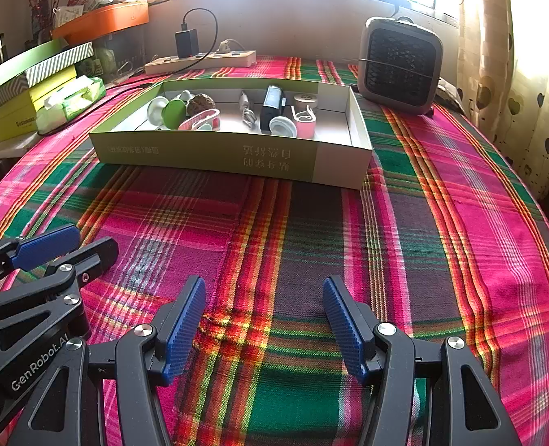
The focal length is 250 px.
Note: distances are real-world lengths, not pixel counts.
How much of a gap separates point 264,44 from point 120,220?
0.598 m

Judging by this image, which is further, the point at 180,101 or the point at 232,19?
the point at 232,19

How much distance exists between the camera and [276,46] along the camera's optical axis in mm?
528

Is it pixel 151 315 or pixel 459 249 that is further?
pixel 459 249

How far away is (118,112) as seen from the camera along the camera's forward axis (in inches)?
8.06

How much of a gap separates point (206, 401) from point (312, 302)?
7.0 centimetres

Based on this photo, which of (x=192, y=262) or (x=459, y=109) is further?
(x=459, y=109)

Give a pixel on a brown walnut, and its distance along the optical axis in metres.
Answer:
(201, 103), 0.230 metres

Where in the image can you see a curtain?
(528,67)

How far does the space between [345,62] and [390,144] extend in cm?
44.3

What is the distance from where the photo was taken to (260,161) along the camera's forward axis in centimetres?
17.2

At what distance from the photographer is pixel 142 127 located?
24.3cm

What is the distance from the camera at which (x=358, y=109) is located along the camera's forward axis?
0.202 metres

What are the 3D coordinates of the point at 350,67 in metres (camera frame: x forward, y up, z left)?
(0.482, 0.357, -0.182)

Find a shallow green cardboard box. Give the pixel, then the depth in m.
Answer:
(199, 155), 0.176 m

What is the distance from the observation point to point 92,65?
1.412 feet

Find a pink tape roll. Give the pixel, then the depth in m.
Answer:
(305, 124), 0.213 m

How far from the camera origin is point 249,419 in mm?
81

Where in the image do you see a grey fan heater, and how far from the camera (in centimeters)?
[400,63], 25.0 centimeters

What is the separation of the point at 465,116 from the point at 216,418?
1.846 ft

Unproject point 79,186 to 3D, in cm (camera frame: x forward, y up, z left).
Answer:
(18.1, 3.3, 18.2)

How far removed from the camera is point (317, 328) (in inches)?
4.41
